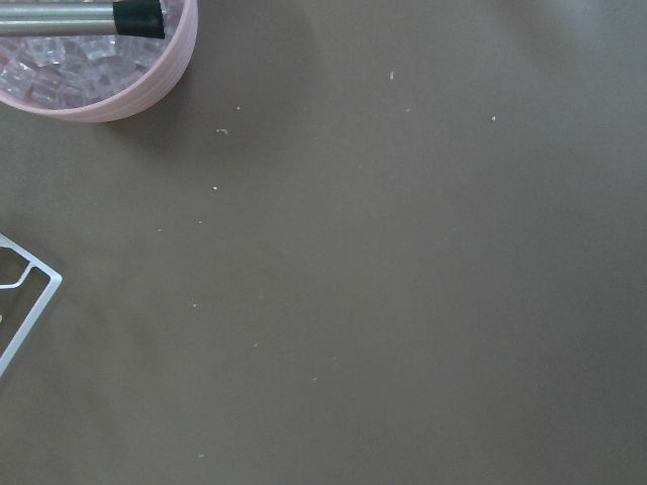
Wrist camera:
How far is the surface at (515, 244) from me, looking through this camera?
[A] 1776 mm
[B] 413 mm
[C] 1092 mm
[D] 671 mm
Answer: [B]
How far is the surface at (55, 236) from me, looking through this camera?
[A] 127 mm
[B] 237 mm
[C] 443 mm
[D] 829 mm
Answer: [C]
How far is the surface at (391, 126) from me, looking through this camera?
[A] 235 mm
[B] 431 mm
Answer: [B]
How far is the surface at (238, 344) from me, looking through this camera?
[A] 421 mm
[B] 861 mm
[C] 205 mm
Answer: [A]
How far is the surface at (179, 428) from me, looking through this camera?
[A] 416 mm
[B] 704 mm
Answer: [A]
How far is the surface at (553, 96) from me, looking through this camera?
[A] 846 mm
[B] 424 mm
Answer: [B]
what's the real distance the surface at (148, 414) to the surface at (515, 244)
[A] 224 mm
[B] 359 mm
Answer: [B]
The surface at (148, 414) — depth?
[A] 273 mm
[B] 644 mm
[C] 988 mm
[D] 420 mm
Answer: [D]
